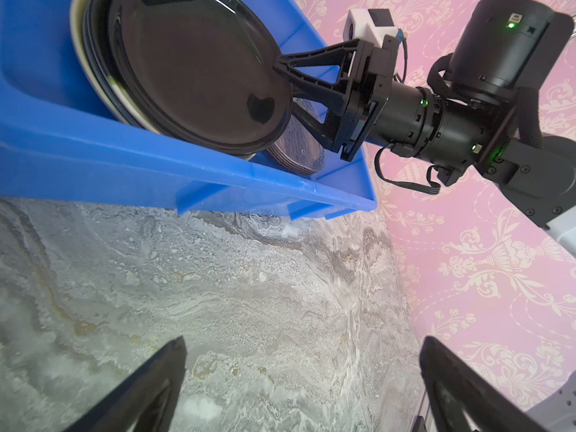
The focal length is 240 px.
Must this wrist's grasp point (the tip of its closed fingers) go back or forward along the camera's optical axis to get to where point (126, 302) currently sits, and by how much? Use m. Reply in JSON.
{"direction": "forward", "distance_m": 0.071}

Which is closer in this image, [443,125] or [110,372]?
[110,372]

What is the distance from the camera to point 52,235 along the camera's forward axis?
14.8cm

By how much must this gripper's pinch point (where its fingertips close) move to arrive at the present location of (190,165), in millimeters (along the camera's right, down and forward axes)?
(-50, -71, 18)

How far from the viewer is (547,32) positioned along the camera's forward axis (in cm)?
16.4

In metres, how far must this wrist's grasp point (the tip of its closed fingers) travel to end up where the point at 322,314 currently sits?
0.26

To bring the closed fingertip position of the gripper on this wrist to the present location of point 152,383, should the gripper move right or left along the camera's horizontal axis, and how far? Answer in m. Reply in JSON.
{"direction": "left", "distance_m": 0.048}

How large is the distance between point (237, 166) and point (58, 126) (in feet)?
0.23

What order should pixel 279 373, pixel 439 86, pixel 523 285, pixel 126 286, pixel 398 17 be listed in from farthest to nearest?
1. pixel 523 285
2. pixel 398 17
3. pixel 279 373
4. pixel 439 86
5. pixel 126 286

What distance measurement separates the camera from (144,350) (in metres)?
0.17

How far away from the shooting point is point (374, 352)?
430 mm

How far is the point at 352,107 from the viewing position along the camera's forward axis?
0.20 meters

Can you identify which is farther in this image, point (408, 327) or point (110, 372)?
point (408, 327)

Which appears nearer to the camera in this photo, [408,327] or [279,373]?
[279,373]

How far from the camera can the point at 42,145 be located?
3.10 inches

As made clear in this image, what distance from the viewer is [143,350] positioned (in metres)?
0.17

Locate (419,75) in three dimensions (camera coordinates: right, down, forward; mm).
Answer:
(371, -370, 650)

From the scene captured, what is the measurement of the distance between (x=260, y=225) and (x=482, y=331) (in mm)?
708

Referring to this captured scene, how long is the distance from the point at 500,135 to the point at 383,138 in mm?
95

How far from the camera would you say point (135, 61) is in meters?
0.17

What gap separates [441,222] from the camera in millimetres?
696

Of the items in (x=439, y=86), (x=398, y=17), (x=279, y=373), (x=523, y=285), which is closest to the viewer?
(x=439, y=86)

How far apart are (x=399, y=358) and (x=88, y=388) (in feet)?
1.81

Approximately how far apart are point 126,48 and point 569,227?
0.36 m

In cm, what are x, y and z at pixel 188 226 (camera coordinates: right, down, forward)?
(-8.5, 0.9, 21.6)

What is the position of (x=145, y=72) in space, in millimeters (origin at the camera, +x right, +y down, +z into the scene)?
(-97, -92, 171)

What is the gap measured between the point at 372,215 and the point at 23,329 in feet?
2.06
